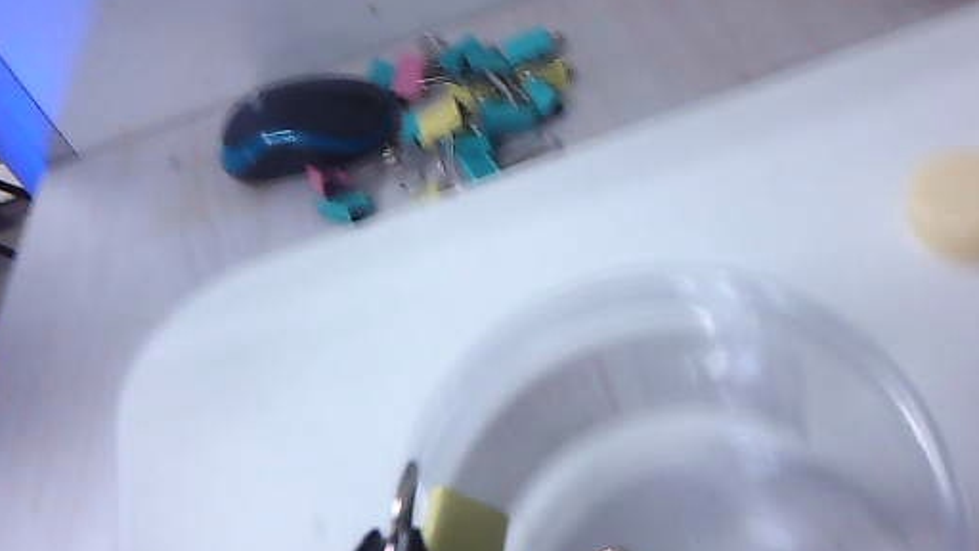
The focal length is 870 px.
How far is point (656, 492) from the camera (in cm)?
22.0
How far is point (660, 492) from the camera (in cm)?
22.0
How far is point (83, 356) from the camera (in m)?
0.419
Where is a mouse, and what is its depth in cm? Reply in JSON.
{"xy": [324, 121], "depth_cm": 45.1}
